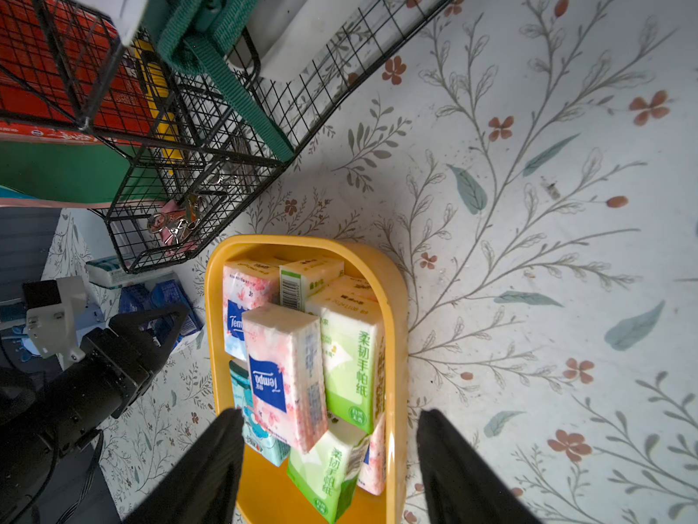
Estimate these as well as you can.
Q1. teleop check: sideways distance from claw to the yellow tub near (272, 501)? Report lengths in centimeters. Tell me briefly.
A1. For the yellow tub near (272, 501): 5.8cm to the left.

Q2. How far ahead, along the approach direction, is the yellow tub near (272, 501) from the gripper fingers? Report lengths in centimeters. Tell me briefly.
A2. Roughly 8.6cm ahead of the tips.

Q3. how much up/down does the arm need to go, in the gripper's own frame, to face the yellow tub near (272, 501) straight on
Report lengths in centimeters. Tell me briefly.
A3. Nudge it 22.3cm down.

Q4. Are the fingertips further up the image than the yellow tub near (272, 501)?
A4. Yes.

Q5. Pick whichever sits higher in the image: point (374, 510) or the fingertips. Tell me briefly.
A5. In the image, the fingertips appear higher than point (374, 510).

